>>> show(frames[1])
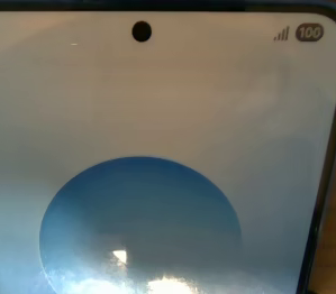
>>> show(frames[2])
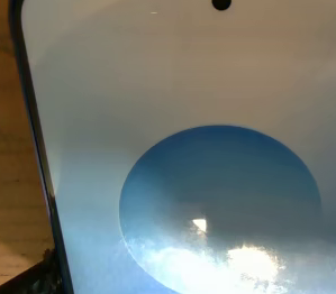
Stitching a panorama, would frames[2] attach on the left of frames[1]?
yes
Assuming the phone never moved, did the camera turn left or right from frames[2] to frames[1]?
right
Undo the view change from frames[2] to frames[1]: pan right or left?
left
